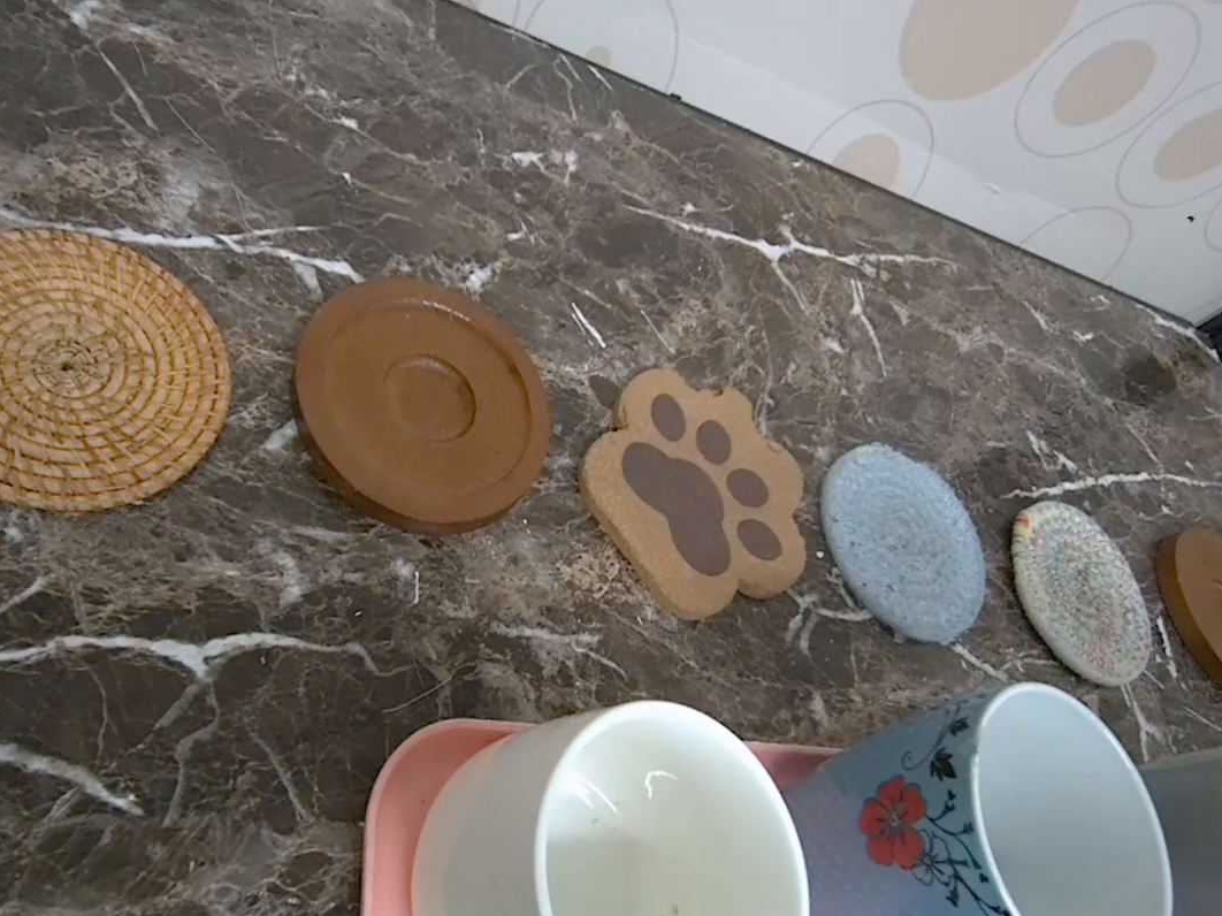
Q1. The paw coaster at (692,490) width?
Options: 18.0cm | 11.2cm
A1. 11.2cm

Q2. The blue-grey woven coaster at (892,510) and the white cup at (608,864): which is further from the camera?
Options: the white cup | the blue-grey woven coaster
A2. the blue-grey woven coaster

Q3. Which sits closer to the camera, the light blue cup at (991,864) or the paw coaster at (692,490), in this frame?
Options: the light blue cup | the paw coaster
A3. the light blue cup

